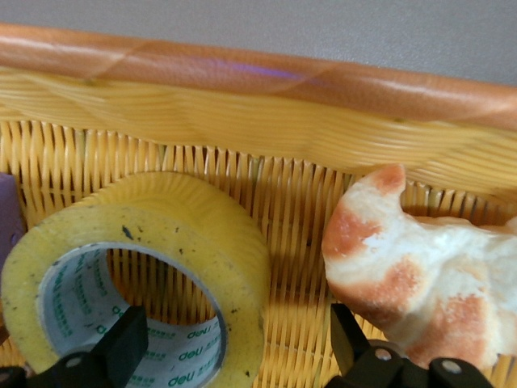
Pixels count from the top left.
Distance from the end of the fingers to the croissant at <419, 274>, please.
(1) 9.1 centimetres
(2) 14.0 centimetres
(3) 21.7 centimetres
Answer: 1
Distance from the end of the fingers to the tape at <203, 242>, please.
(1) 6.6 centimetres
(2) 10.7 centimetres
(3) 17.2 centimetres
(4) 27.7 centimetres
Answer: 1
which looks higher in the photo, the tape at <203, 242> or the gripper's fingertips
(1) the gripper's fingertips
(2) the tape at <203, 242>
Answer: 2
